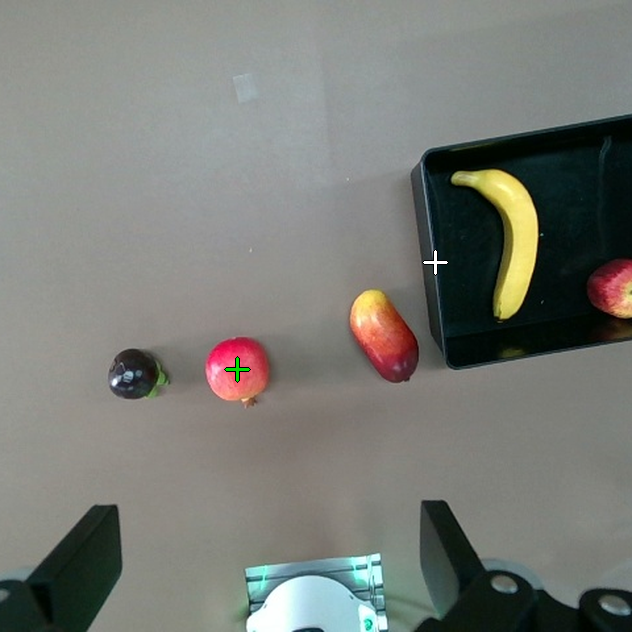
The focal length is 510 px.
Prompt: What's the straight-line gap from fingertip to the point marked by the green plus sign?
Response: The distance from the fingertips to the point marked by the green plus sign is 44.7 centimeters.

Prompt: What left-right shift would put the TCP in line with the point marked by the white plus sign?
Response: Laterally, the point marked by the white plus sign lies away from the gripper tips by 15.0 centimeters right.

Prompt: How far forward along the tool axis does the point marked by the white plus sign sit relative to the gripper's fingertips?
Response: Projected onto the approach axis, the distance from the fingertips to the point marked by the white plus sign comes to 39.9 centimeters.

